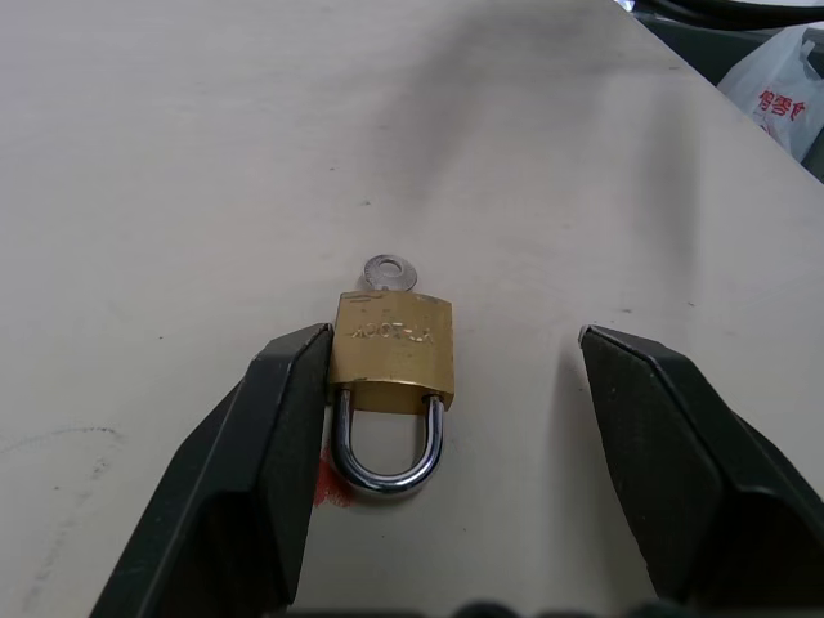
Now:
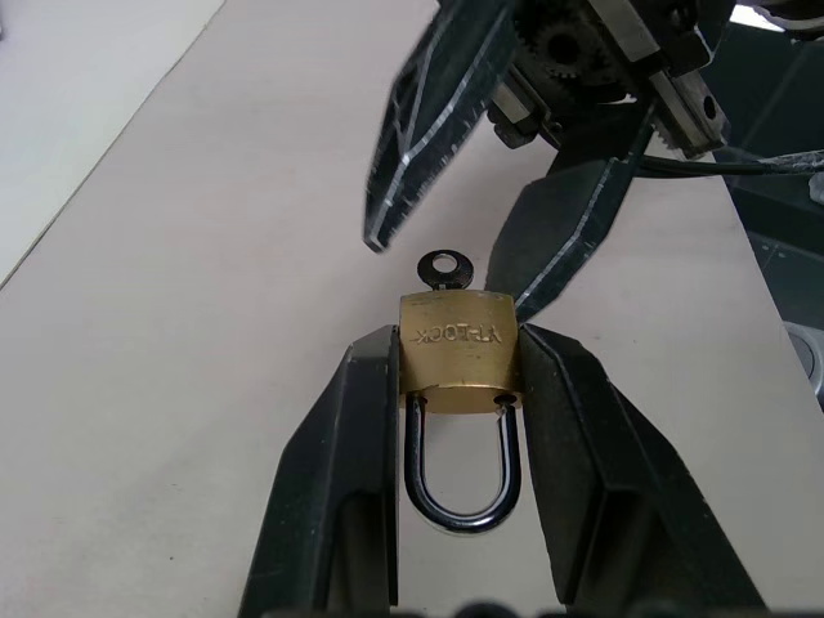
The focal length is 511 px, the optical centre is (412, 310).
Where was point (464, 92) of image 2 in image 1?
moved
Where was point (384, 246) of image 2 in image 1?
moved
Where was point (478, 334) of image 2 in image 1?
moved
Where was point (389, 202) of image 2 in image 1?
moved
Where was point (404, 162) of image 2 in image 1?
moved
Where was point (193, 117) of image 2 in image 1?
out of view
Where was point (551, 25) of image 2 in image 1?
out of view
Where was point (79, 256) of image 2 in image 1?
out of view
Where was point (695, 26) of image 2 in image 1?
moved
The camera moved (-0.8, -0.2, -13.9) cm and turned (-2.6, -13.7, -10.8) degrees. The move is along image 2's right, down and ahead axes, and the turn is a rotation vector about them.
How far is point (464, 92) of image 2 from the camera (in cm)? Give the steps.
Match in image 1: it moved, so can't triangulate
Depth ≈ 9.2 cm
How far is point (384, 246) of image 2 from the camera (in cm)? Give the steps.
Match in image 1: it moved, so can't triangulate
Depth ≈ 8.8 cm
